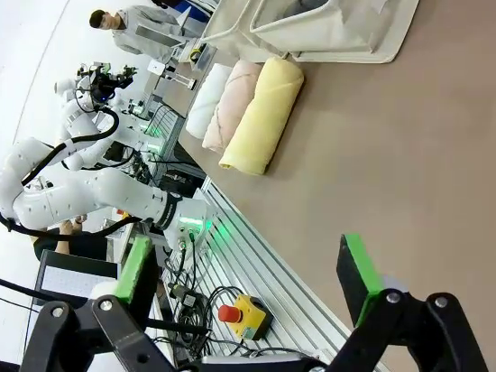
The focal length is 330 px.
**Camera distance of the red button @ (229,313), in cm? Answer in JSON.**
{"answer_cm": 62.9}

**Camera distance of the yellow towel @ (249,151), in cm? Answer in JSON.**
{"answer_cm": 55.9}

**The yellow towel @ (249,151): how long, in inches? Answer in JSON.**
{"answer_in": 8.3}

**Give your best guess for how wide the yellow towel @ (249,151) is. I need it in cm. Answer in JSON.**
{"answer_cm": 7.1}

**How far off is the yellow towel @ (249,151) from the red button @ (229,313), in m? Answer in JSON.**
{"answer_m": 0.343}

